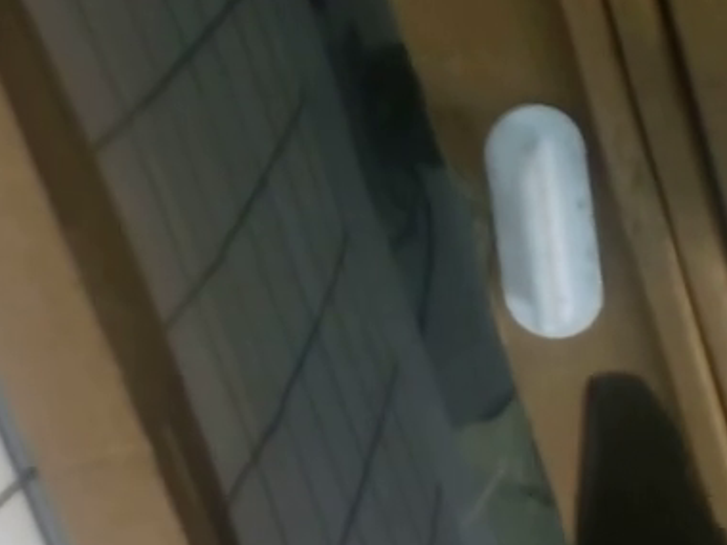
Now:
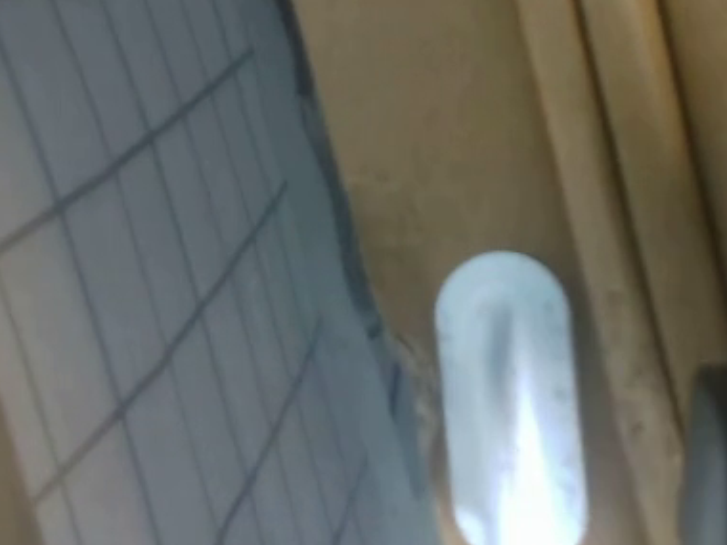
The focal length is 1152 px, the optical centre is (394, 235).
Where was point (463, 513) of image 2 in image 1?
[513, 300]
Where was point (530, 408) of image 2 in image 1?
[559, 217]
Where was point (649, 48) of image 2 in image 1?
out of view
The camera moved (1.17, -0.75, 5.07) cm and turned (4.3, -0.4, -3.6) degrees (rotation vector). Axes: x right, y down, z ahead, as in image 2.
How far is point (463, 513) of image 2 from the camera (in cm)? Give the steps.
Same point in image 1: (513, 300)
Lens distortion: small
With the camera's turn undone = (513, 300) rotated by (-4.3, 0.4, 3.6) degrees = (515, 395)
Parallax in y = 395 - 513 = -118 px
Pixels from centre = 395 - 235 = 160 px
Depth = (focal length · move down - pixels from centre · move ahead) / parallax = (1152 · (-0.75) - 160 · 5.07) / (-118) = (-864 - 811.2) / (-118) = -1675.2 / (-118) = 14.2 cm
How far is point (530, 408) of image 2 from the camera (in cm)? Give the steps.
Same point in image 1: (559, 217)
Lens distortion: small
With the camera's turn undone = (559, 217) rotated by (-4.3, 0.4, 3.6) degrees = (566, 314)
Parallax in y = 314 - 408 = -94 px
Pixels from centre = 314 - 235 = 79 px
Depth = (focal length · move down - pixels from centre · move ahead) / parallax = (1152 · (-0.75) - 79 · 5.07) / (-94) = (-864 - 400.53) / (-94) = -1264.53 / (-94) = 13.5 cm
